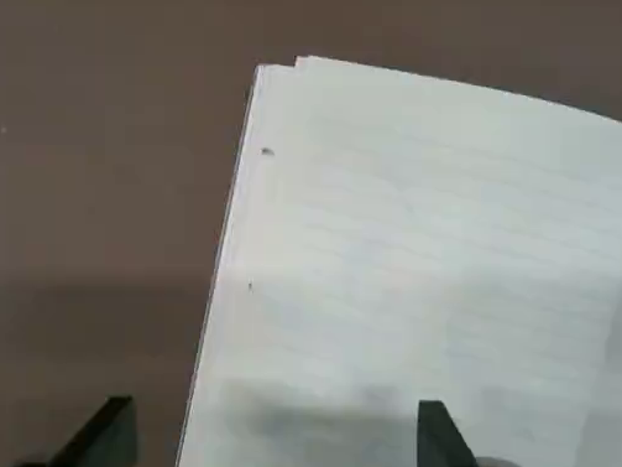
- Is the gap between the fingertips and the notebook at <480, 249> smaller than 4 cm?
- No
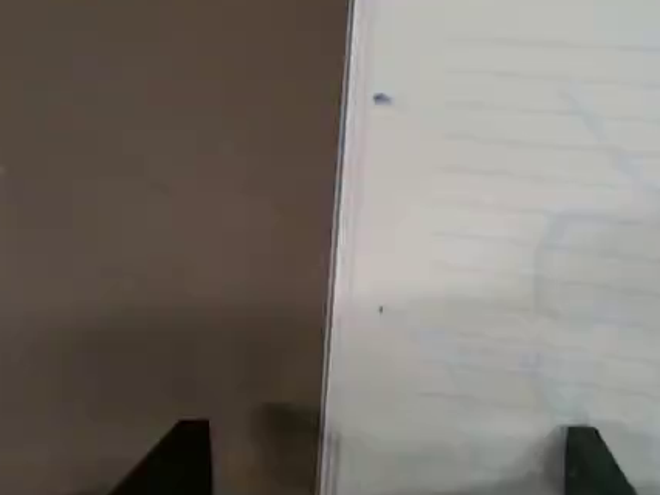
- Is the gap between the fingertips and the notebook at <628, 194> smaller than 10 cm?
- Yes
